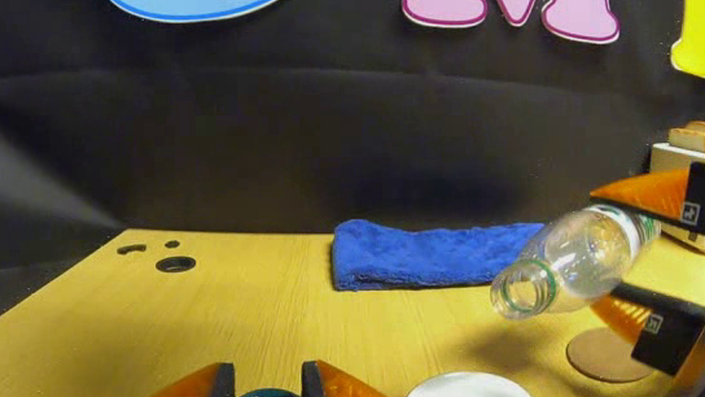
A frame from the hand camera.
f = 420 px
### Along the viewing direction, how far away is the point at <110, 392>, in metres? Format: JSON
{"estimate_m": 0.246}

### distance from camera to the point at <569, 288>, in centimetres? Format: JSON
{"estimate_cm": 18.1}

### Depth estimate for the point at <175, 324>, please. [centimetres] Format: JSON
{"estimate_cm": 36.8}

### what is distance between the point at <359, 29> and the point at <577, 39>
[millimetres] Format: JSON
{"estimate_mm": 318}

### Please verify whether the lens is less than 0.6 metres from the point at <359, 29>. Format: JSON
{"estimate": true}

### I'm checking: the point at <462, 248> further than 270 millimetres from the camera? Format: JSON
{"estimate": true}

